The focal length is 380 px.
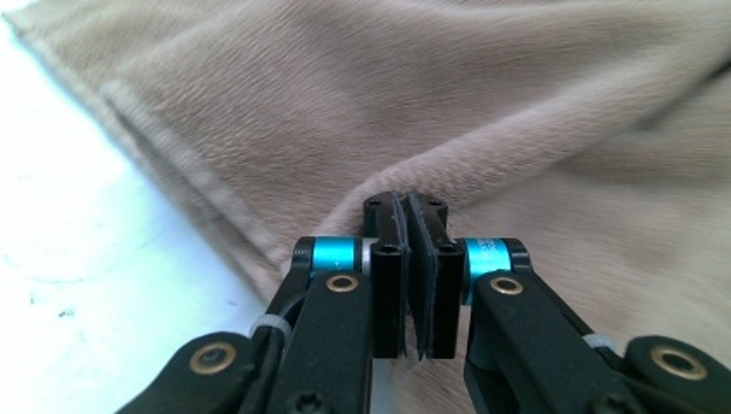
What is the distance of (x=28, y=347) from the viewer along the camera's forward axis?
0.123m

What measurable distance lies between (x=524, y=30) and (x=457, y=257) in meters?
0.126

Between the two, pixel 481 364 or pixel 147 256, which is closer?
pixel 481 364

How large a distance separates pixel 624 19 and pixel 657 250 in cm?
10.7

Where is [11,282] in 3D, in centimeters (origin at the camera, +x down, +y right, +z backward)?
(2.7, -12.7, -13.3)

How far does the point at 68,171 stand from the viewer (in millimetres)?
153

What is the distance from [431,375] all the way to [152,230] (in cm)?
11.4

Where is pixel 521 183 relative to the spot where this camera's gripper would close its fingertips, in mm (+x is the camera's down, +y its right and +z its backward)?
(-16, 47, -23)

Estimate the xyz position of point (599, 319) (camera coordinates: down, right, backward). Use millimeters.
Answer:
(32, 66, -106)

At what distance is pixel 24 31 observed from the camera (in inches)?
7.47

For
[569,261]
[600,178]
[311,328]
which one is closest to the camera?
[311,328]

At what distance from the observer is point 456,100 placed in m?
0.150

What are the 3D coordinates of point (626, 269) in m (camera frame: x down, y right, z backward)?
(0.020, 0.083, -0.118)

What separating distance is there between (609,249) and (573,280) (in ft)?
0.068

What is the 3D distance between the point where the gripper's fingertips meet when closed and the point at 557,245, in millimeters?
57

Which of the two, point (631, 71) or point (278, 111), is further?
point (631, 71)

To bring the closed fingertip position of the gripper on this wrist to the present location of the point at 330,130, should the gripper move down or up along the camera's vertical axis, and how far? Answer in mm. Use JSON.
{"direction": "up", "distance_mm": 36}

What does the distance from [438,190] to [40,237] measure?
14.9cm

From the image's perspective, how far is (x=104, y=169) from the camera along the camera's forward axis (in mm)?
153

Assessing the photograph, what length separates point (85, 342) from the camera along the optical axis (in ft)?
0.407

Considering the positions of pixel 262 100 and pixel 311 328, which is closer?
pixel 311 328

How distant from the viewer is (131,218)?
144 millimetres

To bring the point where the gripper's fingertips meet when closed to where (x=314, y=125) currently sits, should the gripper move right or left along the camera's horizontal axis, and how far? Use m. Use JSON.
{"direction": "left", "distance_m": 0.028}

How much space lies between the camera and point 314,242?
0.282 feet

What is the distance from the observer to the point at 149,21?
0.191m

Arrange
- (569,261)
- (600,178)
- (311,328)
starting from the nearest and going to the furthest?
(311,328), (569,261), (600,178)

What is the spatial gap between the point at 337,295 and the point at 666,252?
0.387ft
